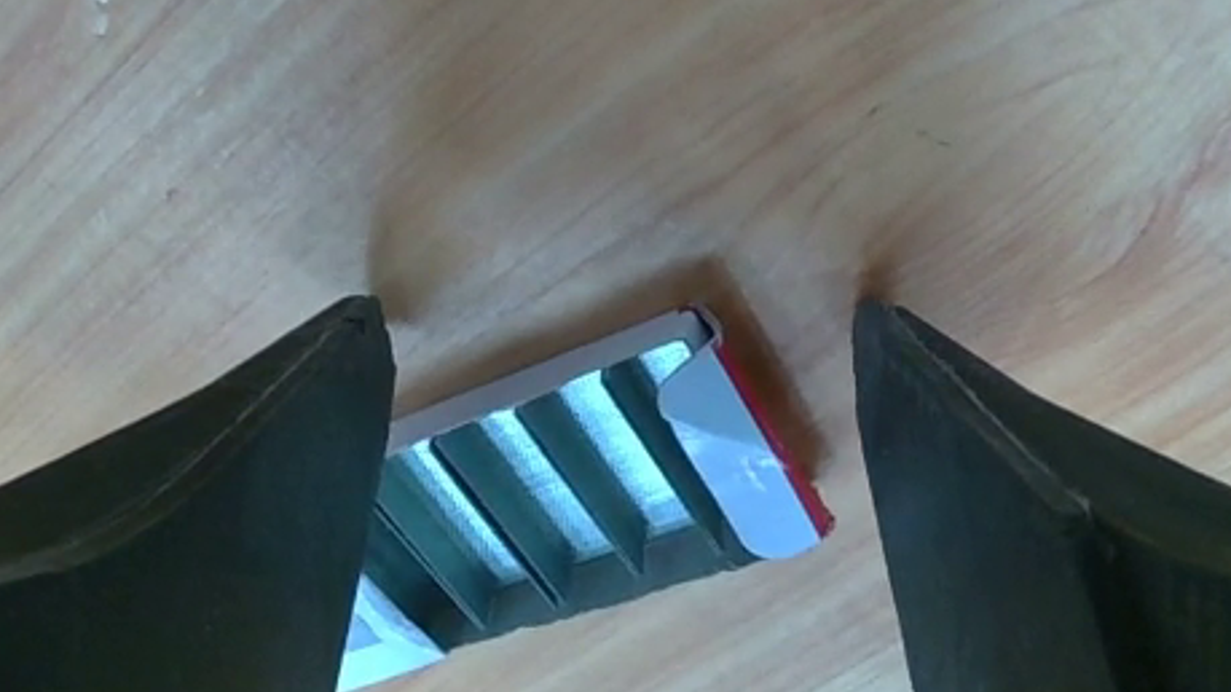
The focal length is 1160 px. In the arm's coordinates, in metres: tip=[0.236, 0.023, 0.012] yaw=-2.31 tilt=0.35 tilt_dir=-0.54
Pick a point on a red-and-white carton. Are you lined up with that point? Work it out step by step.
Red-and-white carton: pixel (577, 476)
Spot straight below the gripper: (586, 326)
Gap right in the picture ~ -0.002 m
Gap up in the picture ~ -0.022 m
Picture right, in the arm's axes = (cos(yaw), sin(yaw)) = (cos(-2.31), sin(-2.31)) = (-0.674, -0.739)
Picture up, in the arm's axes = (-sin(yaw), cos(yaw)) = (0.739, -0.674)
Move = gap right * picture right + gap up * picture up = -0.002 * (-0.674, -0.739) + (-0.022) * (0.739, -0.674) = (-0.015, 0.016) m
Goal = tip + move = (0.236, 0.023) + (-0.015, 0.016) = (0.221, 0.039) m
Length of the move = sqrt((-0.015)**2 + 0.016**2) = 0.022 m
Lined up (within 0.02 m)? 0.022 >= 0.02, so no
